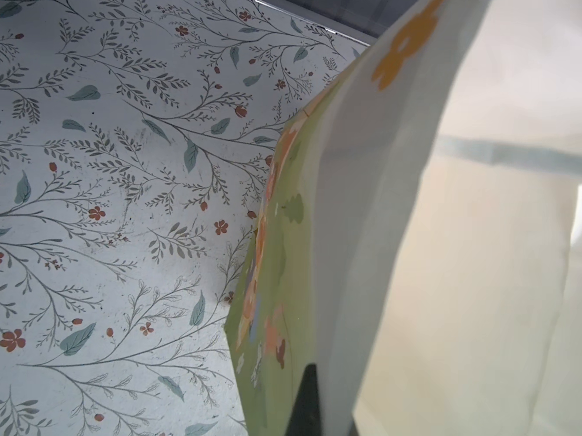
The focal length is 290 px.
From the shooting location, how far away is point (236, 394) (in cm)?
33.0

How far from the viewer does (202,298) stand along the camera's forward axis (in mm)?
343

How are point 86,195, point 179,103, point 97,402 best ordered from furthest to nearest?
point 179,103, point 86,195, point 97,402

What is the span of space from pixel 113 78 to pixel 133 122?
0.057 meters

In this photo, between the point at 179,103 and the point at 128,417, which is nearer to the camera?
the point at 128,417

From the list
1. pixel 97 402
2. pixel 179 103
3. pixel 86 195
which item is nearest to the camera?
pixel 97 402

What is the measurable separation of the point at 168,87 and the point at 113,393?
0.326 metres

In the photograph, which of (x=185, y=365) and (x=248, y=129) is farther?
(x=248, y=129)

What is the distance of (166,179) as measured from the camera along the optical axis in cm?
36.2

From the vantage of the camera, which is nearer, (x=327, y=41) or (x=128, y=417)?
(x=128, y=417)

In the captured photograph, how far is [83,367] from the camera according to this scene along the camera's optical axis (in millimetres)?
307

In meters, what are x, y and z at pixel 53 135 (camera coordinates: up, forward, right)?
(0.085, 0.345, -0.256)

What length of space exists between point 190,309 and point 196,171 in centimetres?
15.3

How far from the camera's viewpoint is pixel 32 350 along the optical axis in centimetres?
30.2

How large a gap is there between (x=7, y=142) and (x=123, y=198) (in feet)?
0.395

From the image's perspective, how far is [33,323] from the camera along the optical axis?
307 millimetres

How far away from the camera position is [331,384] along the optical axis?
7.5 centimetres

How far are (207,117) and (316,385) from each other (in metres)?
0.367

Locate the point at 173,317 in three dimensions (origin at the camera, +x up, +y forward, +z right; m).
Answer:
(-0.100, 0.333, -0.125)

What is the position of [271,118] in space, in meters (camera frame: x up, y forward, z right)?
(0.129, 0.410, -0.025)

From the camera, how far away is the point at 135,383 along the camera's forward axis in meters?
0.313

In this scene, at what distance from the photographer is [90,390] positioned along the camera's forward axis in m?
0.305

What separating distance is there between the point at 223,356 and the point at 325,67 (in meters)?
0.402
